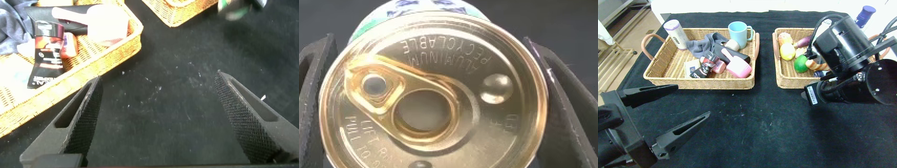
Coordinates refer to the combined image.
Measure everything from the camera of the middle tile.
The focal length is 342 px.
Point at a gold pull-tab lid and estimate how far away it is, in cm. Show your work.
Pixel: (432, 119)
Edges: (319, 110), (546, 110)
Size in pixels = 546 − 319 = 227 px
Physical size ≈ 6.4 cm
Depth = focal length × physical size / size in pixels = 342 × 6.4 / 227 = 9.6 cm
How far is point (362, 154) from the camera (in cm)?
10.0
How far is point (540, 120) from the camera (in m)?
0.096
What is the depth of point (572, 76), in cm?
10.0
